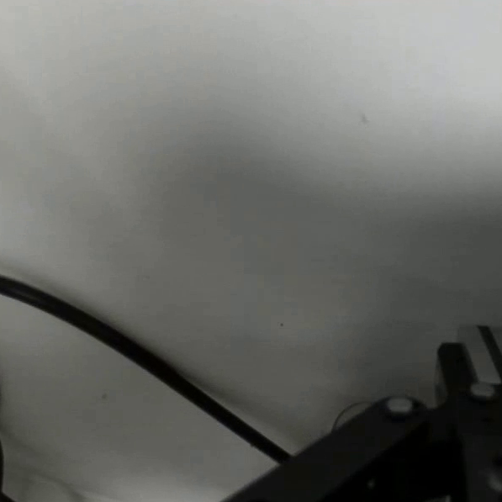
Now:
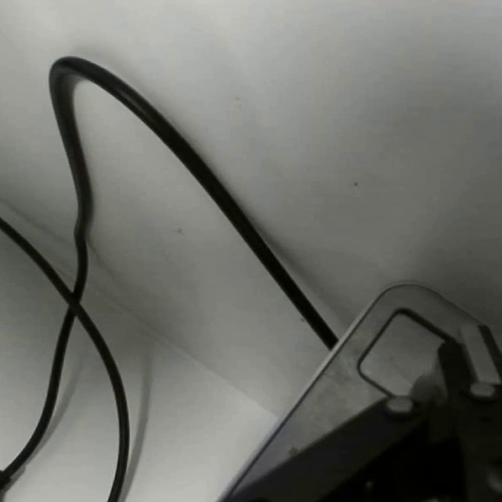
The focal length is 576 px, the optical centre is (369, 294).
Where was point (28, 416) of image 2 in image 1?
out of view
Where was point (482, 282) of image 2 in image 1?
[417, 380]
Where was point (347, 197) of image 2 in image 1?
[275, 337]
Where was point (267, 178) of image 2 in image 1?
[192, 336]
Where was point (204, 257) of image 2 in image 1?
[136, 414]
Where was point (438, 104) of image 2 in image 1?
[344, 255]
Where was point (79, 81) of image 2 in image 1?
out of view
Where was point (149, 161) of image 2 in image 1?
[60, 343]
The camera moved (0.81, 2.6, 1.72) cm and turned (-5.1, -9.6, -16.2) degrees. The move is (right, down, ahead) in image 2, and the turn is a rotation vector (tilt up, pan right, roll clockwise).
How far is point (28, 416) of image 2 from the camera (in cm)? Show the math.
Same point in image 1: out of view, so can't triangulate
Estimated depth ≈ 43.6 cm
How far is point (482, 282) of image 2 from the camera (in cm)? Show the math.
Same point in image 1: (417, 380)
Lens distortion: small
Without the rotation = (417, 380) rotated by (5.1, 9.6, 16.2) degrees = (495, 354)
Shift in y = 354 - 282 = 72 px
Pixels from centre = 354 - 294 = 60 px
Depth = (focal length * move down - pixels from centre * move ahead) / shift = (576 * 2.6 - 60 * 1.72) / 72 = (1497.6 - 103.2) / 72 = 1394.4 / 72 = 19.4 cm
